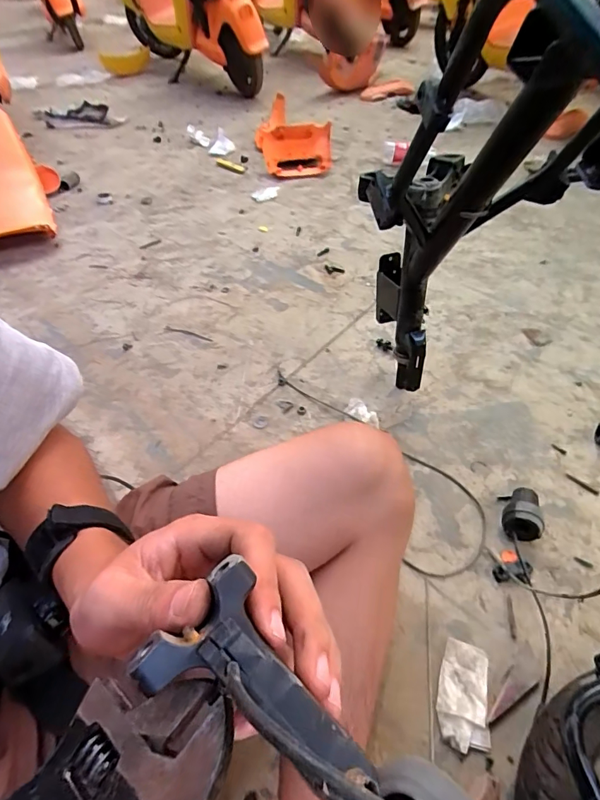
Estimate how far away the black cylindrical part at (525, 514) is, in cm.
62.9
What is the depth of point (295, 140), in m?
1.373
